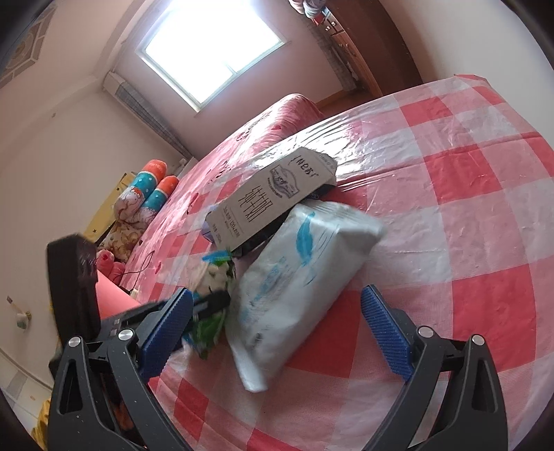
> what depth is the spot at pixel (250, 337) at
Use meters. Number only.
0.13
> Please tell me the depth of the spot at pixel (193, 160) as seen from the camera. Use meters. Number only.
2.56
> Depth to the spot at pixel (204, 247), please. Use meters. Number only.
0.30
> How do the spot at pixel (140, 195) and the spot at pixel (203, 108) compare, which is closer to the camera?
spot at pixel (140, 195)
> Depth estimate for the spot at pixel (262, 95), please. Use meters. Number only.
2.10
